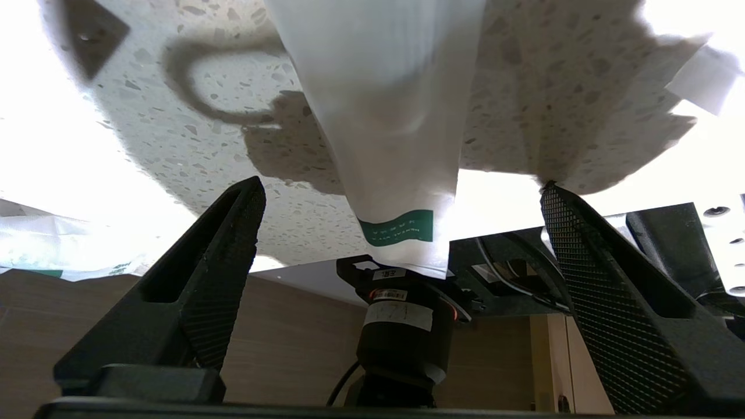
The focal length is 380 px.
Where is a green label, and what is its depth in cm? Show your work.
Position in the image: (410, 227)
Endpoints: (362, 231), (432, 225)
Size in the image = sqrt((432 - 362)^2 + (231 - 225)^2) = 70 px
True size: about 2.6 cm
Depth = focal length * true size / size in the image = 380 * 2.6 / 70 = 14.1 cm
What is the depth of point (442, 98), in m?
0.08
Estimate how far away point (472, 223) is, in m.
0.16
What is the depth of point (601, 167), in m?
0.11
